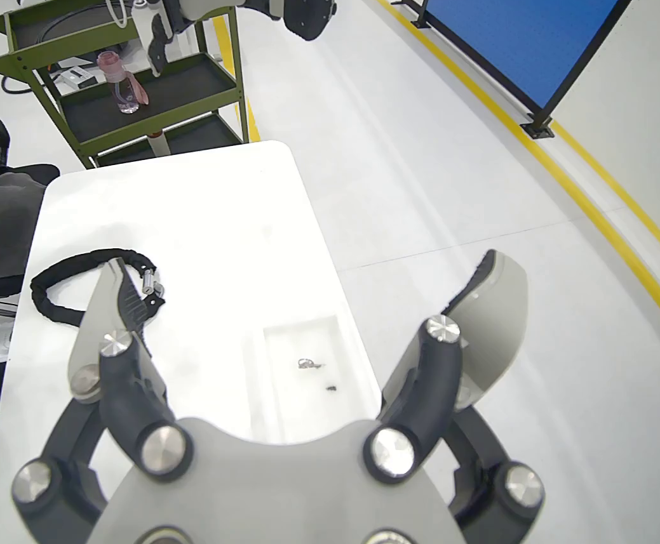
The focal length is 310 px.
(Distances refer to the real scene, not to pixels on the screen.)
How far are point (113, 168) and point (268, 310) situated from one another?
1.728ft

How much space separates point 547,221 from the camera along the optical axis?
1.586 m

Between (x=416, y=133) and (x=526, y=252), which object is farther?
(x=416, y=133)

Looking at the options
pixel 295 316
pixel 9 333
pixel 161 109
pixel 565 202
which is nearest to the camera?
pixel 295 316

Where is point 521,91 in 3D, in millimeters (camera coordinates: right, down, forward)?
(1263, -1175, 1957)

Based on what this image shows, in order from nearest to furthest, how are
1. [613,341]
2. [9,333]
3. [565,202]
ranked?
[9,333] < [613,341] < [565,202]

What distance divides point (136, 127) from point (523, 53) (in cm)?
229.8

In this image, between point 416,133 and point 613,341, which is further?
point 416,133

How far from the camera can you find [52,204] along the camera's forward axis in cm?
57.9

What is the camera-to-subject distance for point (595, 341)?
51.30 inches

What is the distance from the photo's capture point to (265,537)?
0.050 meters

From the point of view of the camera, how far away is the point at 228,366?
1.600 feet

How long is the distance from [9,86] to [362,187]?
95.54 inches

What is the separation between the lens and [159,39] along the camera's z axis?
0.607ft

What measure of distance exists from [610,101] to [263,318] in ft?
7.119

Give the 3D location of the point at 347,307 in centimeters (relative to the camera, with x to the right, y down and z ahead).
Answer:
(2.6, 6.4, 56.1)

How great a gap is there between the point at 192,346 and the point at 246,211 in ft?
0.967

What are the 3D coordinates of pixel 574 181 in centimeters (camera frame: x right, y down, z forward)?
(137.4, -50.2, 174.9)

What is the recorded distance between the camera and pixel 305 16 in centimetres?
20.7

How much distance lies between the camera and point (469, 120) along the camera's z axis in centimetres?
192.5

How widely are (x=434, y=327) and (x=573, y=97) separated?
2401 mm

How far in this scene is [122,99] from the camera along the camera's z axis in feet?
3.135

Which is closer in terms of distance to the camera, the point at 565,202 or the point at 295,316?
the point at 295,316
